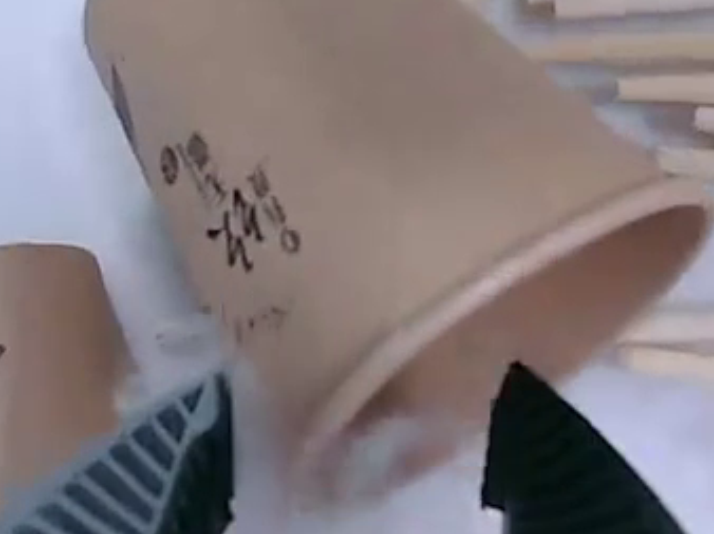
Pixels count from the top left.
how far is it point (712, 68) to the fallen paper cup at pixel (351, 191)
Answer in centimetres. Approximately 7.7 cm.
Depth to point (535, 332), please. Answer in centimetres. Approximately 16.4 cm.
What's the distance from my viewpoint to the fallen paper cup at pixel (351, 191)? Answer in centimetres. Approximately 11.6 cm.
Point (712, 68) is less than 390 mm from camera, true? Yes.
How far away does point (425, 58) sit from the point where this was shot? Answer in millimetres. Approximately 126 mm.
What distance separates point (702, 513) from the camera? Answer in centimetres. Approximately 16.9 cm.
